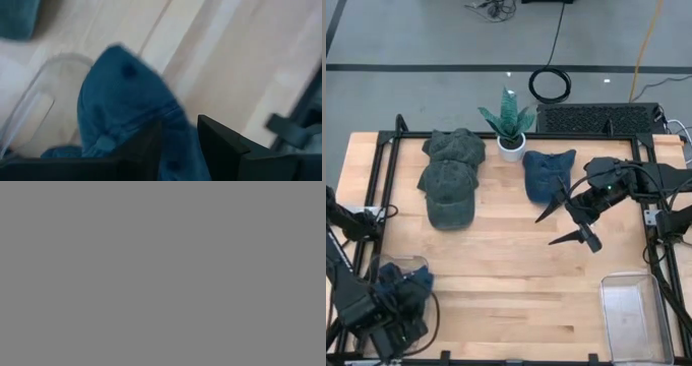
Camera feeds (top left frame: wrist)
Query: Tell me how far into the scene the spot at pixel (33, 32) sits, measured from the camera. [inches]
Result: It's 9.8 inches away.
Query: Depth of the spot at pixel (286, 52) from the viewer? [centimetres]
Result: Approximately 23.5 centimetres.
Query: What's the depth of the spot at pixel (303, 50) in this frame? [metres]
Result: Its depth is about 0.234 metres.
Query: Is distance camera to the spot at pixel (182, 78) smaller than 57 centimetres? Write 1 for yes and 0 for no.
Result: 1
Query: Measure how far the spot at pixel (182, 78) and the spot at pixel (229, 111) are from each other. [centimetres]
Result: About 8.3 centimetres.
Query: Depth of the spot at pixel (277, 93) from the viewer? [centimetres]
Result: It's 23.4 centimetres away.
